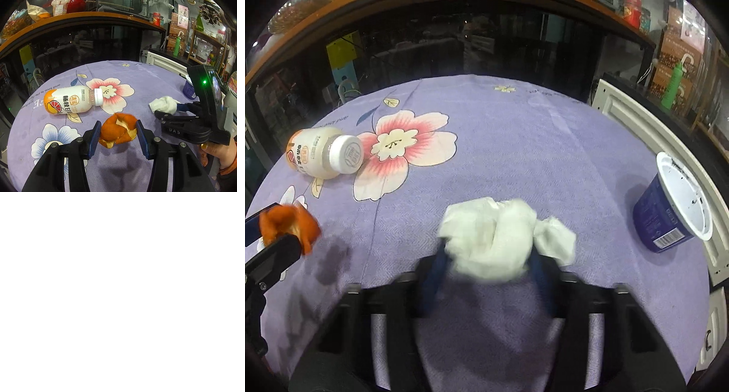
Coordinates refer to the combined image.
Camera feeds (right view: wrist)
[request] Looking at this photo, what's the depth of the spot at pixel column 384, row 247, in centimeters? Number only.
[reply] 12.1
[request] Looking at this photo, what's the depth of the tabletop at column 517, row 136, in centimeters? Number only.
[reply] 20.2
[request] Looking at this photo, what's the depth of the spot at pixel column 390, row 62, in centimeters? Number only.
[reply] 94.1
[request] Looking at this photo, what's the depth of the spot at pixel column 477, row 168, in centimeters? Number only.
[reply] 17.0
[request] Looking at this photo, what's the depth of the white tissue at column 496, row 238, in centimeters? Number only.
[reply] 10.3
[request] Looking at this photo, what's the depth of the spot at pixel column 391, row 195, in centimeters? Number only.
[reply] 15.0
